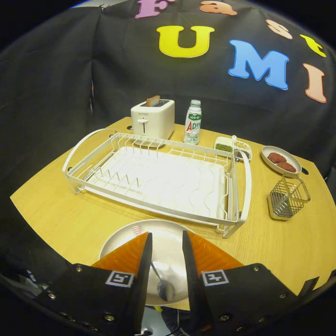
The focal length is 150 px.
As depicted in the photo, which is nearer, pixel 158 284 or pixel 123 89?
pixel 158 284

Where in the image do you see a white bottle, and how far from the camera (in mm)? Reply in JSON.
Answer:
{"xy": [193, 122], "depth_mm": 512}

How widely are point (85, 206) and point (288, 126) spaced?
1.029m

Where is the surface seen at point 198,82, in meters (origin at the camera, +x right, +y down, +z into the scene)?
(0.159, -0.516, 0.666)

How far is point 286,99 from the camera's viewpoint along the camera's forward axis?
0.573 meters

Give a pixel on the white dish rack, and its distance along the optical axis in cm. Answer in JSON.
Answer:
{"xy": [155, 180], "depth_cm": 39.7}

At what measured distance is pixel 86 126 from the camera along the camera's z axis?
0.928m

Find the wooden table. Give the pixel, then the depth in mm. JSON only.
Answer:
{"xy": [62, 219], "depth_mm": 267}

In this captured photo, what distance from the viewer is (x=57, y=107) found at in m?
0.654

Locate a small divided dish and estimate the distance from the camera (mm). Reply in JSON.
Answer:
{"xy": [232, 144], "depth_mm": 579}

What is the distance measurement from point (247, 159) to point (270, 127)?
0.667 m

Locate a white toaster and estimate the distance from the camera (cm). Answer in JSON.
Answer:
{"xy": [153, 119], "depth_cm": 46.4}

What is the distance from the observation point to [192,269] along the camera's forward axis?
0.075m

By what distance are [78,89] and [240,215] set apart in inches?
42.60

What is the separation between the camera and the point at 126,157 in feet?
1.571

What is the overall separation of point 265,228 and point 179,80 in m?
0.819

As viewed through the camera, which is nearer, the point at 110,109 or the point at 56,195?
the point at 56,195

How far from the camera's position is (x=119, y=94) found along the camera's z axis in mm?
802

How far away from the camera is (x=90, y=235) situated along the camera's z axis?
0.792ft

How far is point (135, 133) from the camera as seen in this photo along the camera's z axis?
51.1 centimetres

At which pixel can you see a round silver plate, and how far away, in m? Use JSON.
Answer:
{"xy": [168, 252], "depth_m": 0.217}

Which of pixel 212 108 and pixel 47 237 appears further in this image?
pixel 212 108

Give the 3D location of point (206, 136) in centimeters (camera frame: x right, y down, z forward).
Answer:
(17.7, -16.6, 67.1)
